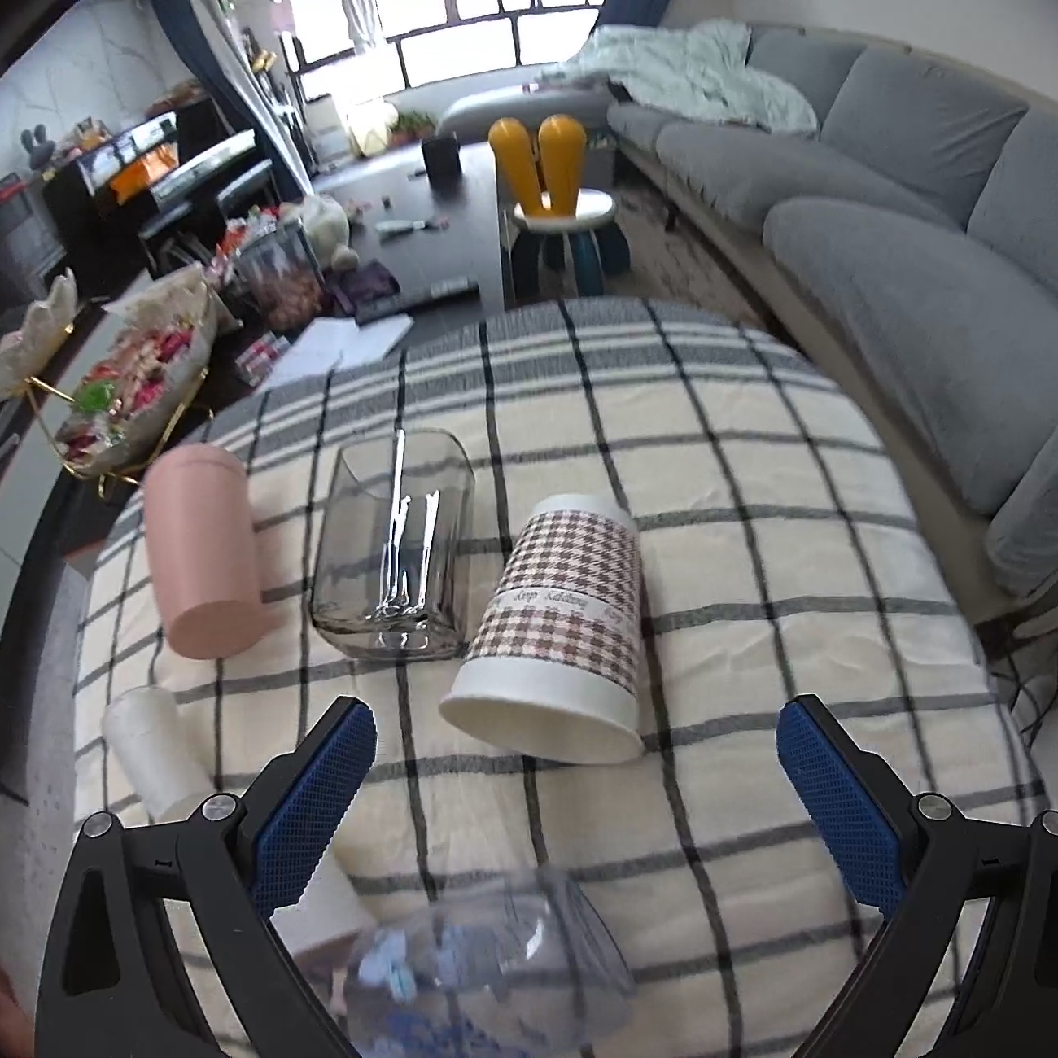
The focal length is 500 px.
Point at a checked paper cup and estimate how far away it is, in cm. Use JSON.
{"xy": [548, 677], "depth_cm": 14.7}
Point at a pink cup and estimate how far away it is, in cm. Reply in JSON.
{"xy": [194, 490], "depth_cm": 21.1}
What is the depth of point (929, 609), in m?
0.211
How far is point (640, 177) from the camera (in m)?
1.622
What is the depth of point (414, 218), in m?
0.739
